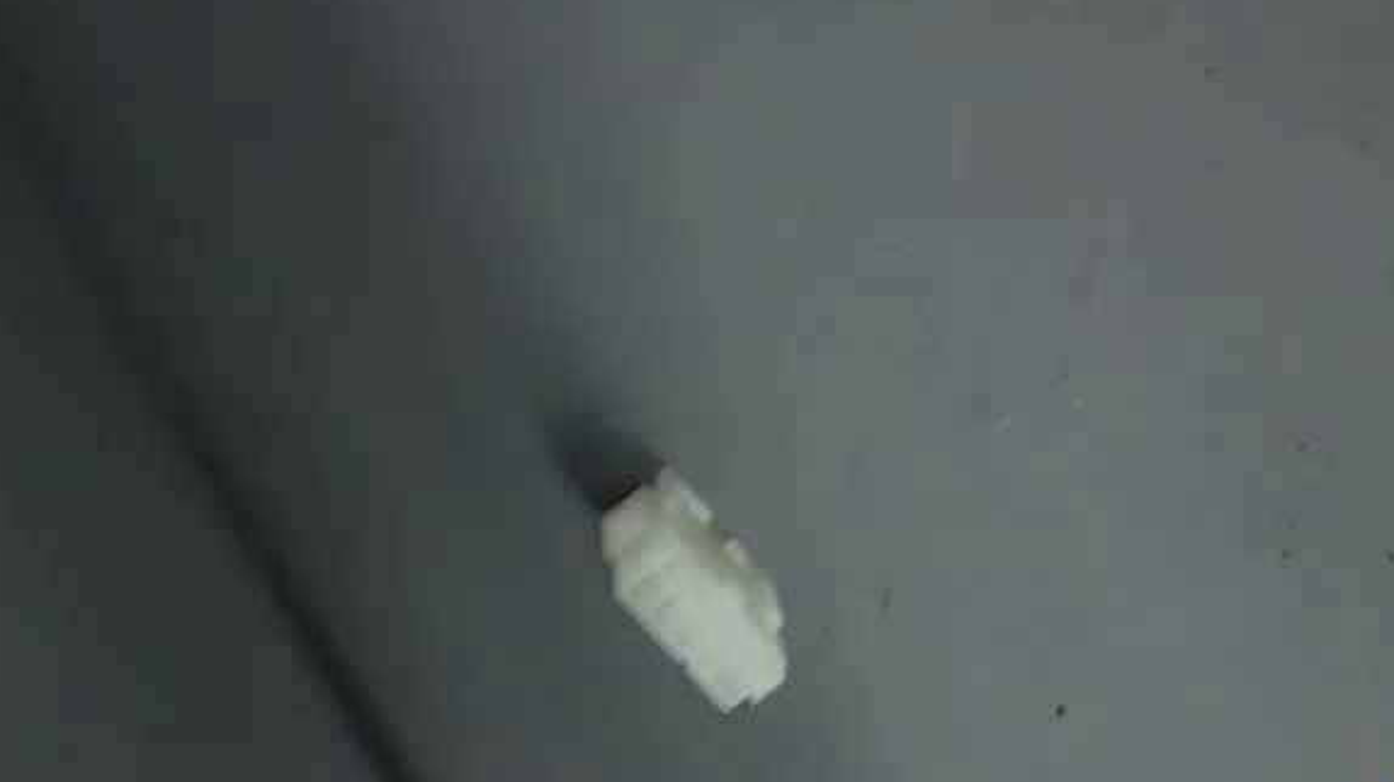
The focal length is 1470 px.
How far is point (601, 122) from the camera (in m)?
0.184
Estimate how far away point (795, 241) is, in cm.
19.2
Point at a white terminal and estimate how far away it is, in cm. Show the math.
Location: (686, 579)
Edge pixels: (620, 504), (777, 686)
Size in the image = sqrt((777 - 620)**2 + (686 - 504)**2) = 240 px
Physical size ~ 3.1 cm
Distance from the camera = focal length * physical size / size in the image = 1470 * 3.1 / 240 = 19.0 cm
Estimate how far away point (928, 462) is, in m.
0.206
